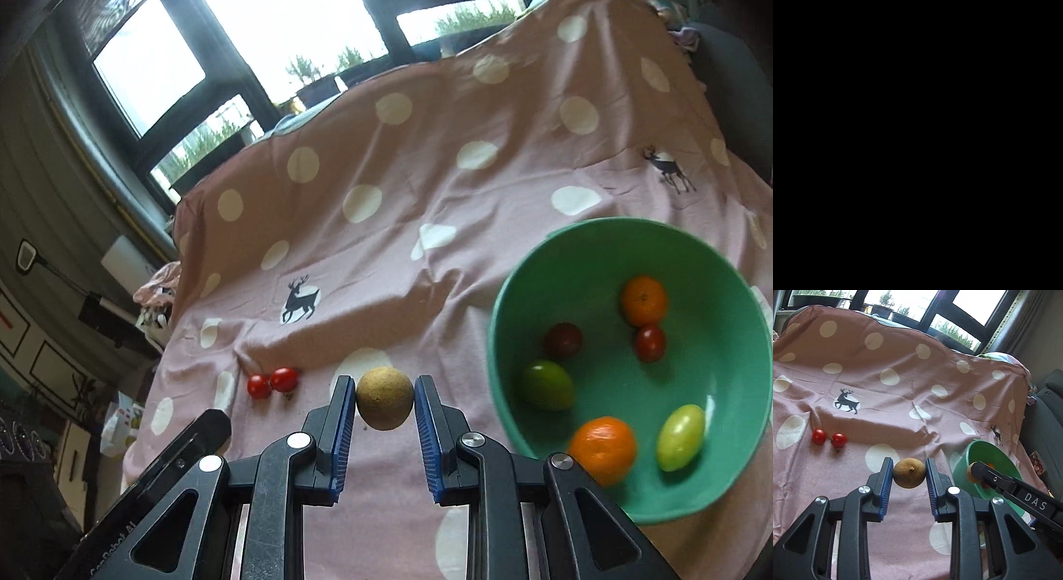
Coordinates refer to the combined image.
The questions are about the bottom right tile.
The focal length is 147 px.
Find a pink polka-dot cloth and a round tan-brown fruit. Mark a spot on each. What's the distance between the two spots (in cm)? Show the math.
Pink polka-dot cloth: pixel (886, 365), depth: about 46.8 cm
Round tan-brown fruit: pixel (909, 476), depth: about 10.4 cm
Offset across the image: about 25.7 cm
Depth offset = 46.8 - 10.4 = 36.4 cm
Total distance = sqrt(offset across the image^2 + depth offset^2) = sqrt(25.7^2 + 36.4^2) = 44.6 cm
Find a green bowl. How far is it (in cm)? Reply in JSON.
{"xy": [960, 472], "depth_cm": 24.7}
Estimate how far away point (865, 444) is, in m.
0.27
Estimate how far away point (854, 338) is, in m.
0.43
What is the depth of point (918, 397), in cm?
46.9
